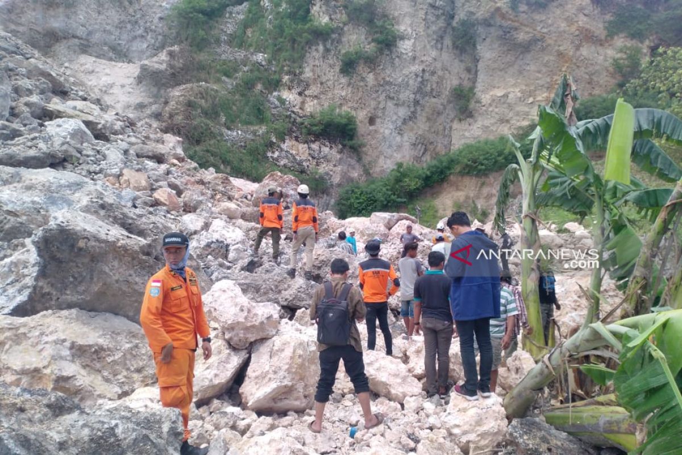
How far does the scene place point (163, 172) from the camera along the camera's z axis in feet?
37.6

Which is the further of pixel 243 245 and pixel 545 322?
pixel 243 245

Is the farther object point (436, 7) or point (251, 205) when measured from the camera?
point (436, 7)

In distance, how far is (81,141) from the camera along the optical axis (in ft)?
34.1

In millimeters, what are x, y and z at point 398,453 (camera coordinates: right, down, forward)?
(368, 1454, 3082)

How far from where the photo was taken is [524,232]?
498cm

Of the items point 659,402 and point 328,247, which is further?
point 328,247

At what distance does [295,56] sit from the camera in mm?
21500

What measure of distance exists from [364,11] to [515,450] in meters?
22.0

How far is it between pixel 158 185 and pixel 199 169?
11.1ft

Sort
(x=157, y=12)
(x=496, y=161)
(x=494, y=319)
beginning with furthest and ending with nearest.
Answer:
1. (x=157, y=12)
2. (x=496, y=161)
3. (x=494, y=319)

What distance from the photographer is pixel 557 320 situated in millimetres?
6094

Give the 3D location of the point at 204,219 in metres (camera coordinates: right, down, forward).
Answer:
(-2.66, -0.16, 9.37)

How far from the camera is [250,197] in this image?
12.9 meters

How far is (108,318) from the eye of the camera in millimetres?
4281

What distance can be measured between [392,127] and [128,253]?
61.2 feet

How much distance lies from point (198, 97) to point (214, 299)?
16016 mm

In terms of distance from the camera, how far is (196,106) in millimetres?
18578

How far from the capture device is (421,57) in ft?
72.8

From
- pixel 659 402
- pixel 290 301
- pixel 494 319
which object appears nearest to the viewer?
pixel 659 402

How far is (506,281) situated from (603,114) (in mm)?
18102

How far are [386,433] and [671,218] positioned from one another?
253 cm

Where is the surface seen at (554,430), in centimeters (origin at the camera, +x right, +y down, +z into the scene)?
(146, 139, 327)
